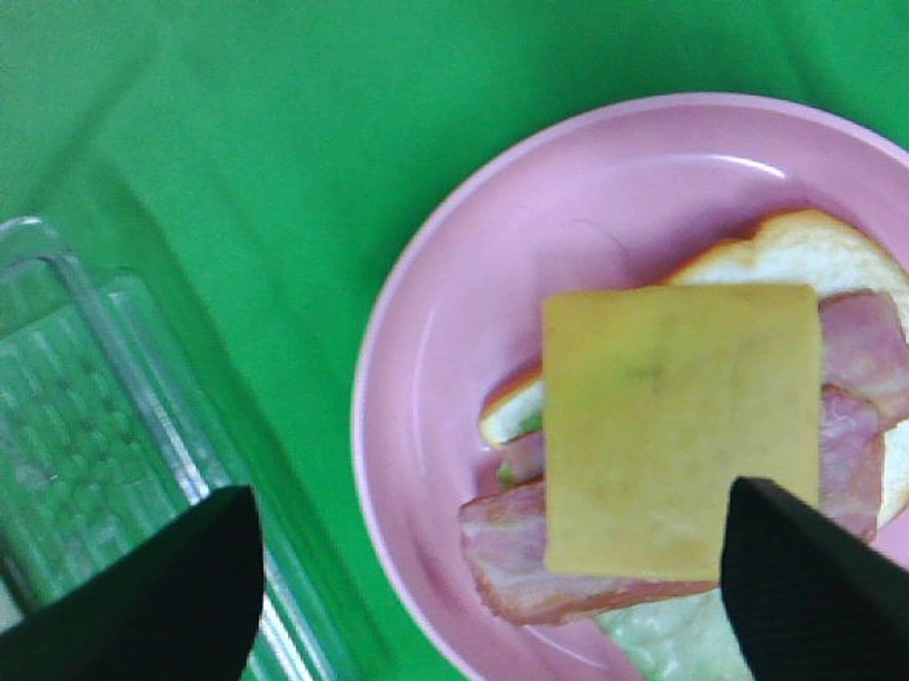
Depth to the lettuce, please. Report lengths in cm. 22.7
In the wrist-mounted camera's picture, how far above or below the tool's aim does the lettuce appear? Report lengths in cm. down 9.3
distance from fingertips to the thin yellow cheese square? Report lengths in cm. 11.8
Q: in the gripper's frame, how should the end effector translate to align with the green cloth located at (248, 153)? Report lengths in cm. left 8.0 / up 3.8
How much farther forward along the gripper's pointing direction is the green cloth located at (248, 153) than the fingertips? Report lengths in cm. 16.7
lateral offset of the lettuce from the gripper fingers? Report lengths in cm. right 5.8
